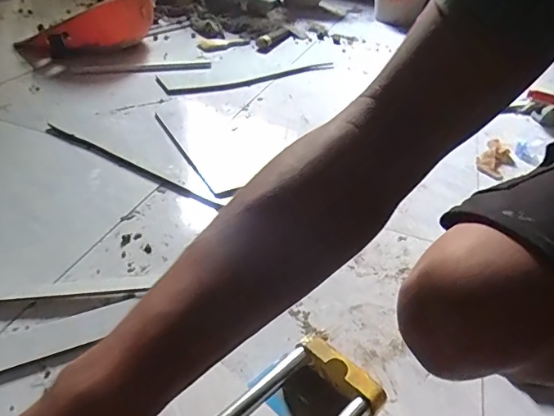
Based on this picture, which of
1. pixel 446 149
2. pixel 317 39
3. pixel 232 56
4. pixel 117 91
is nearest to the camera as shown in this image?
pixel 446 149

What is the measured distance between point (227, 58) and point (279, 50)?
0.232 metres

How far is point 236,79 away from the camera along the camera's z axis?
1.396 m

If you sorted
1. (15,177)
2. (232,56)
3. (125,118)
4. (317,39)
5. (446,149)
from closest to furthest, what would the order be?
(446,149), (15,177), (125,118), (232,56), (317,39)

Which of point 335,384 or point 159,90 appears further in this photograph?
point 159,90

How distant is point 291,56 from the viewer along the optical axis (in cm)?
165.4

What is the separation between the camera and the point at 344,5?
2.327 metres

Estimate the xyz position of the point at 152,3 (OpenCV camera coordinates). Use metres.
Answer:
(-0.414, -0.680, 1.532)

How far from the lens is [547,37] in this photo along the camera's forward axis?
281 mm

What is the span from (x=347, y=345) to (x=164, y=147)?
0.576 m

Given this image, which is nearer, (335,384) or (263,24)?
(335,384)

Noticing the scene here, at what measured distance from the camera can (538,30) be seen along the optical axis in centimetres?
28.1

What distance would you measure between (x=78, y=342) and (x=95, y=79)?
3.031ft

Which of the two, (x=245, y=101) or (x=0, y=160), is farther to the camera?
(x=245, y=101)

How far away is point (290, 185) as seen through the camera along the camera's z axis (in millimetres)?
265

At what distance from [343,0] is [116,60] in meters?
1.345

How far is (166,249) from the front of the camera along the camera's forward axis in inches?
30.08

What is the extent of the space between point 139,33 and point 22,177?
0.818 meters

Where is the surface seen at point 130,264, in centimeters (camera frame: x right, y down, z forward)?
(-22.9, 8.9, 71.8)

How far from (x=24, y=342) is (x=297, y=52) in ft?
4.602

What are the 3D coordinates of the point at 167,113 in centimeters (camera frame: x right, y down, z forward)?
(-27.0, -23.3, 113.3)

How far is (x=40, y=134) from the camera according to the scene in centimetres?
102.7

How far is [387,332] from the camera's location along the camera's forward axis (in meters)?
0.667
